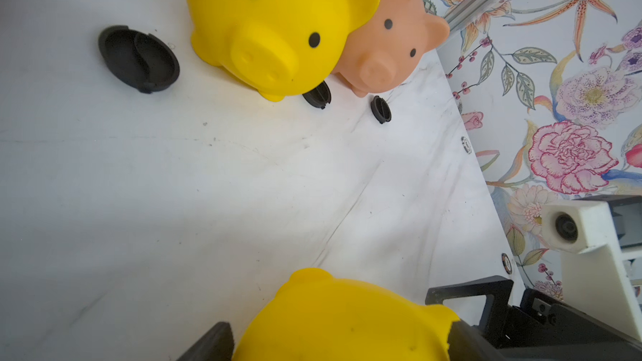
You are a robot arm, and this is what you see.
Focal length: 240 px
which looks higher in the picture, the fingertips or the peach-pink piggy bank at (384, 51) In the picture, the peach-pink piggy bank at (384, 51) appears higher than the fingertips.
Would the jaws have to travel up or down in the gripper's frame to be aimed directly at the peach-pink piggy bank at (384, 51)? Shift up.
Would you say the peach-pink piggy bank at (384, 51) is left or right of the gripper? right
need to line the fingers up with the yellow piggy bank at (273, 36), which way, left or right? I'd say left.
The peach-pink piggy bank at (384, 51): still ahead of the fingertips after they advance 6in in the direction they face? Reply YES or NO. YES
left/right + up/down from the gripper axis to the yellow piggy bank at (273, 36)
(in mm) Move the gripper 36mm to the left and 103mm up.
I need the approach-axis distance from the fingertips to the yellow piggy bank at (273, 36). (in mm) About 88mm along the axis.
